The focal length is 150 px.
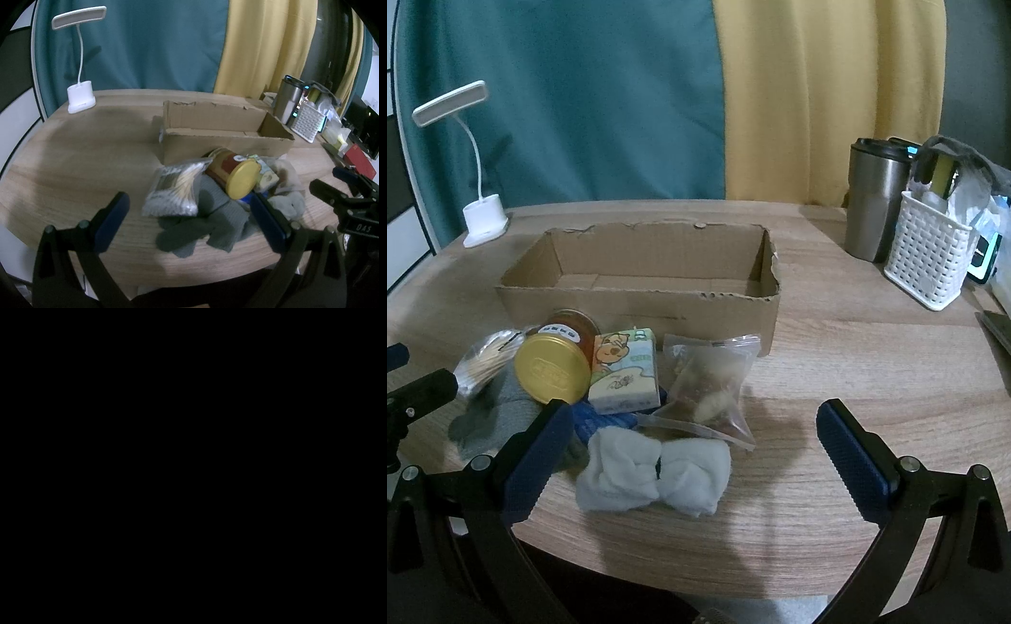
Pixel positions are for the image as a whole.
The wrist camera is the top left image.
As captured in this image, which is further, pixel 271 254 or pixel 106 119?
pixel 106 119

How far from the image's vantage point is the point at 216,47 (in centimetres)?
42.6

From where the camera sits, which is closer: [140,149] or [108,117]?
[140,149]

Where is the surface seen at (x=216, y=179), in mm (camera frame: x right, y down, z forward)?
(37, 34, 185)

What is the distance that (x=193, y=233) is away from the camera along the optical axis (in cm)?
14.4

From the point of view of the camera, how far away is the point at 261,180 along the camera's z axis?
0.625ft

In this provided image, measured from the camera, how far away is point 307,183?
0.242 m

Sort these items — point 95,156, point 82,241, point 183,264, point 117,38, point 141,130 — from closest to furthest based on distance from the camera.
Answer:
point 82,241 → point 183,264 → point 95,156 → point 141,130 → point 117,38

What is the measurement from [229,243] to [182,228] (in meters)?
0.056

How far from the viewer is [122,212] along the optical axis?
89mm

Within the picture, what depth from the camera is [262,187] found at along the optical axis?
0.602 feet

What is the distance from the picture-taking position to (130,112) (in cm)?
36.9

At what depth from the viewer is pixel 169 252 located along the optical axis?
5.59 inches

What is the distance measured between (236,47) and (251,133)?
34.9 cm

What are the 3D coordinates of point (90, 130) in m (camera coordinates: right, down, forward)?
(-0.234, -0.053, 0.292)

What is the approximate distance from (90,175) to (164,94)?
1.298 ft

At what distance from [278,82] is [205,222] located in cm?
71.1
